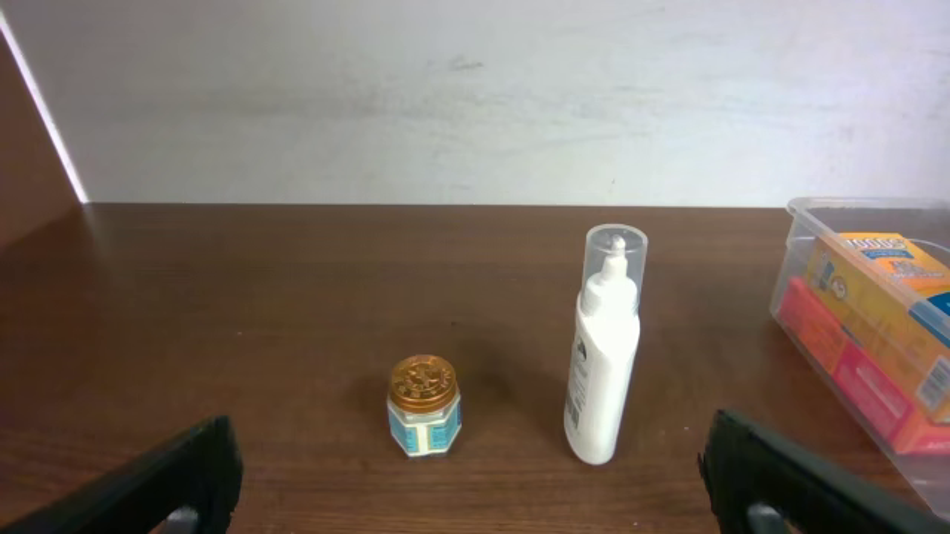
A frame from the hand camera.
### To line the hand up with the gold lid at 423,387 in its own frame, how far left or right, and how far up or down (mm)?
left by 30 mm, then down by 109 mm

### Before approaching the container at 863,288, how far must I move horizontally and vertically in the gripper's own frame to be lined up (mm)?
right by 251 mm, then down by 76 mm

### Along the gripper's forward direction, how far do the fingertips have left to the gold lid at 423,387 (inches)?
roughly 5.7 in

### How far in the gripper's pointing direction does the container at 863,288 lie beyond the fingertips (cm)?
roughly 20.2 cm

